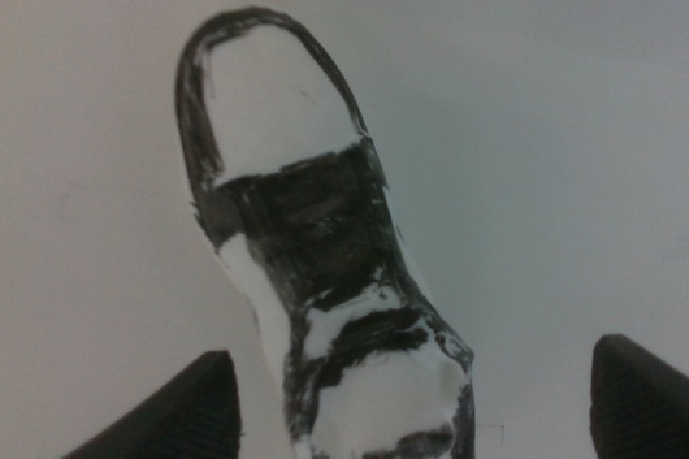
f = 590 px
The shoe at (313,260): how do the jaws need to move on all three axes to get there?
a. 26 mm left, 14 mm up, 26 mm forward
b. 26 mm right, 14 mm up, 26 mm forward
=> a.
